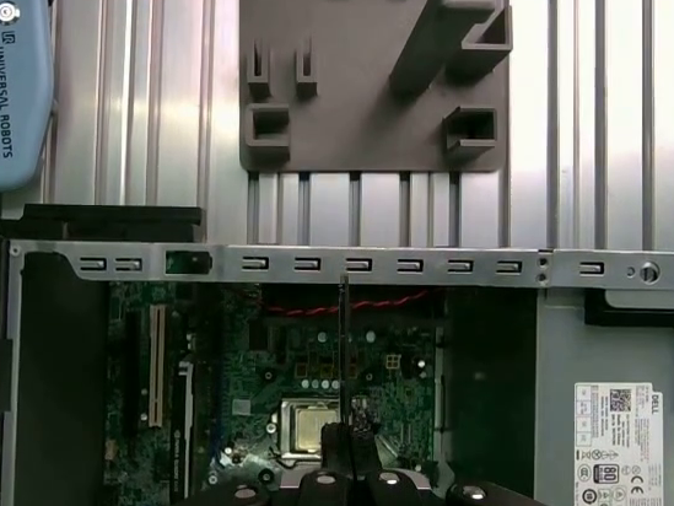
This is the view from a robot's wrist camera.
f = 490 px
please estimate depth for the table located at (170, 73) approx. 37.2cm
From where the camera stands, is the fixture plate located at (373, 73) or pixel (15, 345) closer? pixel (15, 345)
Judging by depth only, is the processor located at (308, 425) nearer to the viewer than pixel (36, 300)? no
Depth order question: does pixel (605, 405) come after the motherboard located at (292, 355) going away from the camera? no
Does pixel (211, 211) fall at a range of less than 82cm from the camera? yes
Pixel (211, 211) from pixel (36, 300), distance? approx. 16.7cm
